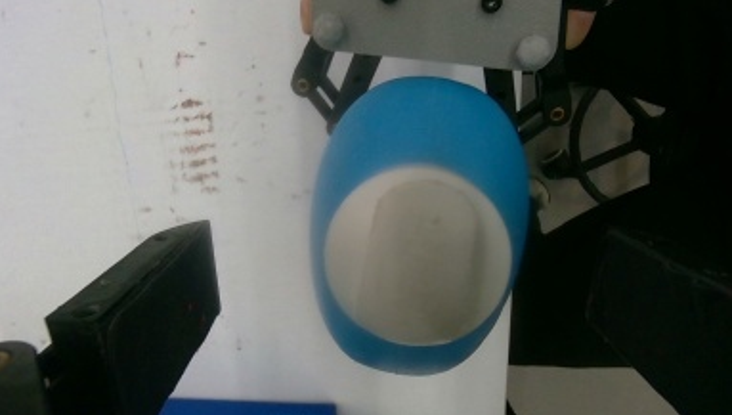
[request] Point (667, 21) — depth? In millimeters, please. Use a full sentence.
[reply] In this image, the depth of point (667, 21) is roughly 445 mm.
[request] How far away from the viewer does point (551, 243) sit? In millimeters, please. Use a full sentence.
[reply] From the lens, point (551, 243) is about 534 mm away.
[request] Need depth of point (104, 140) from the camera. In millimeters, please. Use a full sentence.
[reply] The depth of point (104, 140) is 336 mm.
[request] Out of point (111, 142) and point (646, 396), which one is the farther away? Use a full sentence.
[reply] Given point (111, 142) and point (646, 396), the farther one from the lens is point (646, 396).
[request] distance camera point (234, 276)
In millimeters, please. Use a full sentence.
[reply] By my estimate, point (234, 276) is 365 mm from the camera.
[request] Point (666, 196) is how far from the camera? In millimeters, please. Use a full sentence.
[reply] Along the camera's viewing axis, point (666, 196) is 471 mm out.
